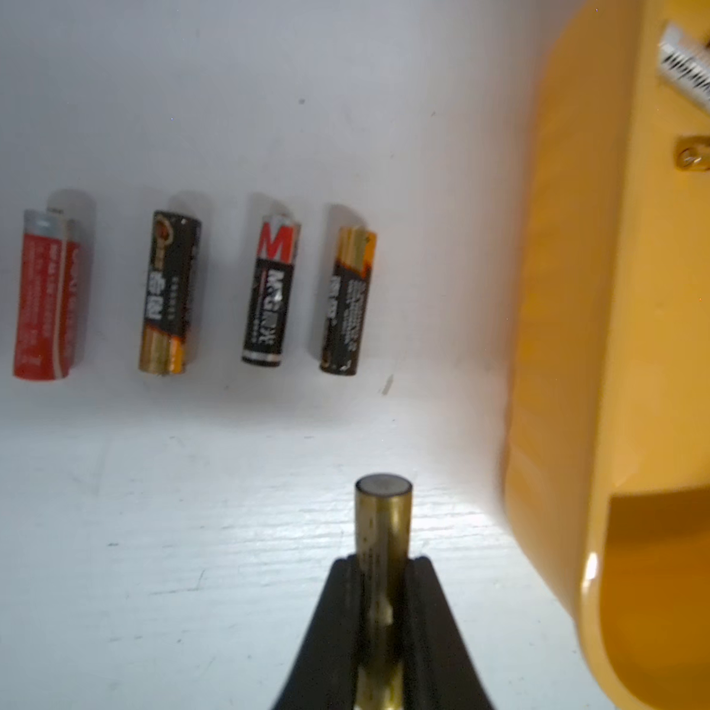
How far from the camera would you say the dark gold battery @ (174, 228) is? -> Approximately 12.3cm
